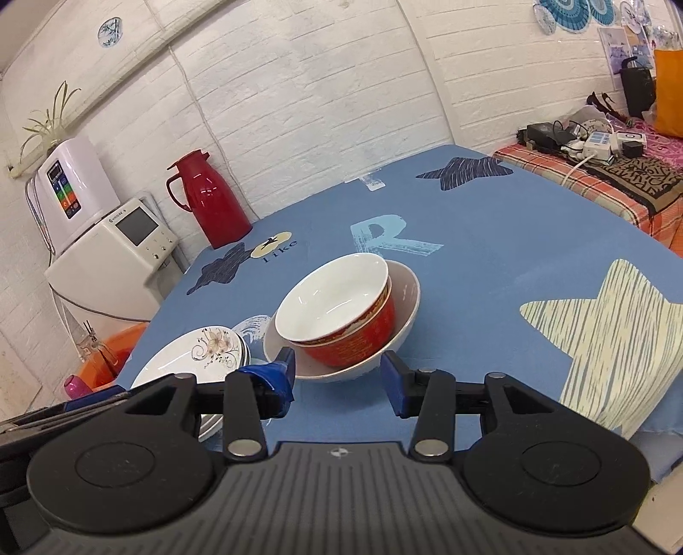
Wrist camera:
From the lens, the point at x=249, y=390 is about 3.1 in away.
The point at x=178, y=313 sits 23.9 in from the camera.
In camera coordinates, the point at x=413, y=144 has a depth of 34.7 in.
